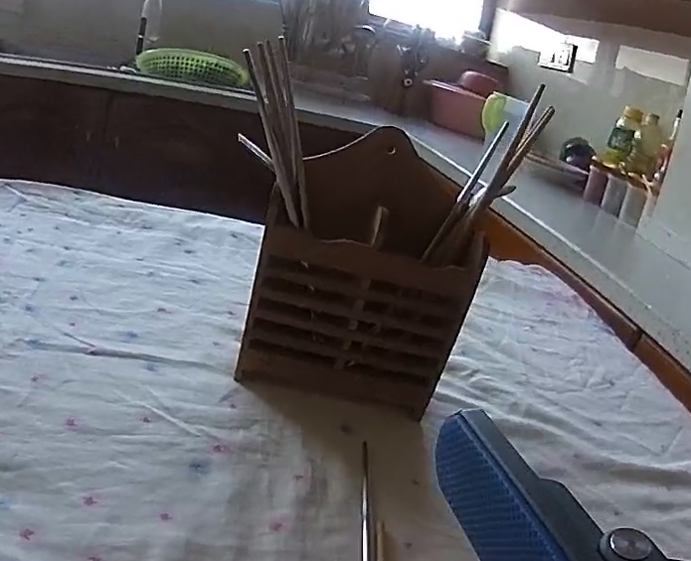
camera distance: point (632, 417) less than point (581, 130)?
1: Yes 2: No
1
Along the viewing direction, how far away is the flowery cloth at (77, 356)?
1: 103.5cm 2: 62.4cm 3: 37.6cm
3
Estimate the camera's range to the slatted wooden holder at (360, 302).
1: 18.6cm 2: 39.9cm 3: 27.3cm
2
20cm — is point (521, 428) closer than that to the camera?
1: Yes 2: No
2
Point (498, 207) or point (487, 41): which one is nearer the camera?
1: point (487, 41) 2: point (498, 207)
2
